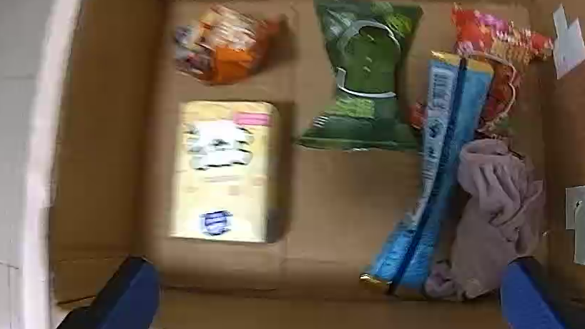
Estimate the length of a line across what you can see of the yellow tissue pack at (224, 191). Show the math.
Physical size ≈ 9.2 cm
Edges: (221, 241), (231, 101)
Size in the image = √((231 − 221)² + (241 − 101)²) = 140 px
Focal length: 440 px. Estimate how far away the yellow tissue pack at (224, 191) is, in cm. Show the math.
Depth = focal length × physical size / size in the image = 440 × 9.2 / 140 = 28.9 cm
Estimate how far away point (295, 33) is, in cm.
34.6
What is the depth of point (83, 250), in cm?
24.3
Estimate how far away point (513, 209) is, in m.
0.249
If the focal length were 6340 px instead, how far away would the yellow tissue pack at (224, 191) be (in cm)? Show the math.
Depth = focal length × physical size / size in the image = 6340 × 9.2 / 140 = 416.6 cm
